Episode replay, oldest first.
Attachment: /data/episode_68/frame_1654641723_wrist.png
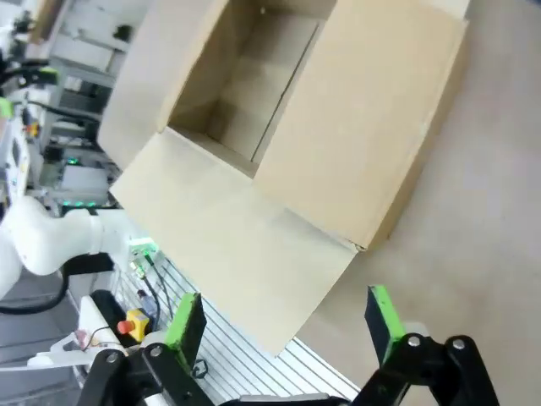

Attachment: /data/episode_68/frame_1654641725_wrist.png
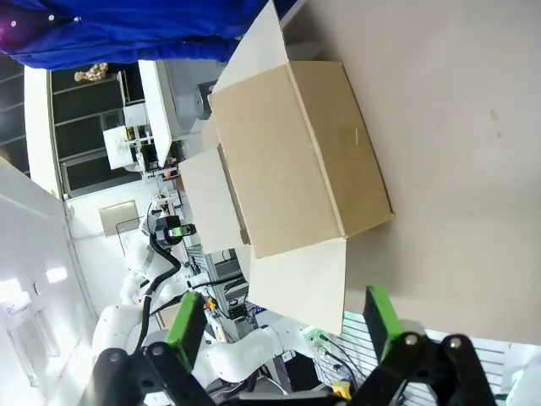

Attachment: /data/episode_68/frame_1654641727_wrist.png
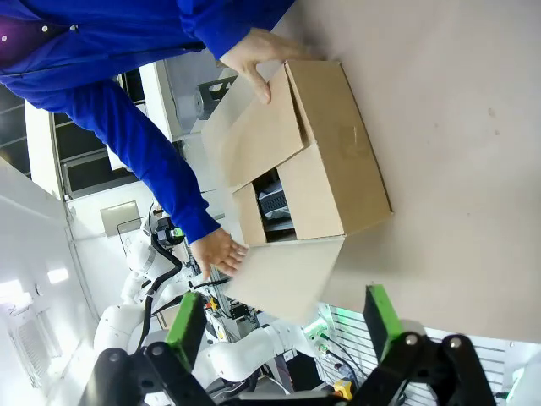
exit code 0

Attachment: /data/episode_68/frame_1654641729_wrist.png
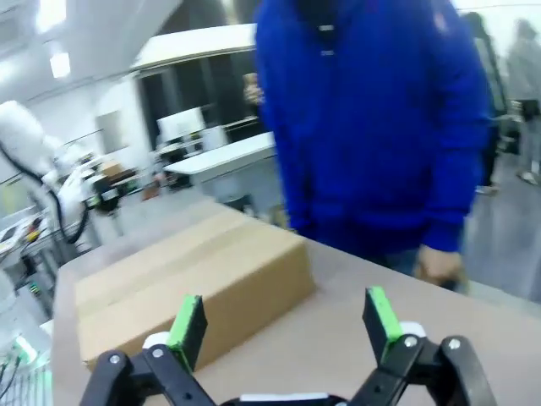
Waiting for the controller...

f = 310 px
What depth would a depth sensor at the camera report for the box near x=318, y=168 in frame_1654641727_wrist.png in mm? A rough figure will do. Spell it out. three hundred eighty-four millimetres
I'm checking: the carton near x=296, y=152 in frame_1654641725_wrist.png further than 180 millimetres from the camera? yes
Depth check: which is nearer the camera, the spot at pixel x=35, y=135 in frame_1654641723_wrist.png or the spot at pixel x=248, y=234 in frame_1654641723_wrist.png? the spot at pixel x=248, y=234 in frame_1654641723_wrist.png
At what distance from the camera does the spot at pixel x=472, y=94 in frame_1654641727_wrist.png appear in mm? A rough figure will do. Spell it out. two hundred sixty-seven millimetres
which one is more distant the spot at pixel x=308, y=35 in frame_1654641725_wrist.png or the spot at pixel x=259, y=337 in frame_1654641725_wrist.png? the spot at pixel x=259, y=337 in frame_1654641725_wrist.png
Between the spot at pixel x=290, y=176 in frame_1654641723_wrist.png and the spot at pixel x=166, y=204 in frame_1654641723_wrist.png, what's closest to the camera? the spot at pixel x=290, y=176 in frame_1654641723_wrist.png
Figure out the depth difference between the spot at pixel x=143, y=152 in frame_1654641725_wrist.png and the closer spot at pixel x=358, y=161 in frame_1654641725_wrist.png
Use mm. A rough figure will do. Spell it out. four thousand two hundred ninety-five millimetres
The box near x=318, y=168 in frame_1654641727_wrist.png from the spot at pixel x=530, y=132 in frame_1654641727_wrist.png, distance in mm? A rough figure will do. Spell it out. two hundred sixty millimetres
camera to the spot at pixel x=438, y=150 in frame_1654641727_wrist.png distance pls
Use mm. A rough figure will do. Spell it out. three hundred thirty-one millimetres
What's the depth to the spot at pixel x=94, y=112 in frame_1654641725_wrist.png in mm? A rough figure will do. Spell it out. five thousand six hundred forty-seven millimetres
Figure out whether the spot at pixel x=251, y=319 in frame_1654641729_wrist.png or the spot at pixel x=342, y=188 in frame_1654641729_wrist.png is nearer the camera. the spot at pixel x=251, y=319 in frame_1654641729_wrist.png
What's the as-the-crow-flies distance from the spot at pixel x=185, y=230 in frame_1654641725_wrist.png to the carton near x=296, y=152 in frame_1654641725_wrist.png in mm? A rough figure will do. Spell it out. five hundred ninety-seven millimetres
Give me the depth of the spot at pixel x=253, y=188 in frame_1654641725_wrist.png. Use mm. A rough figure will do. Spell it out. four hundred seventy-one millimetres
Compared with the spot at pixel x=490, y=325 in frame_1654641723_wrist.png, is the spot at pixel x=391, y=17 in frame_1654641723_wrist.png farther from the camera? no
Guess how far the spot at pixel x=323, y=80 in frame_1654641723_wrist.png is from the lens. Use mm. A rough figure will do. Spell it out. two hundred fifty-six millimetres
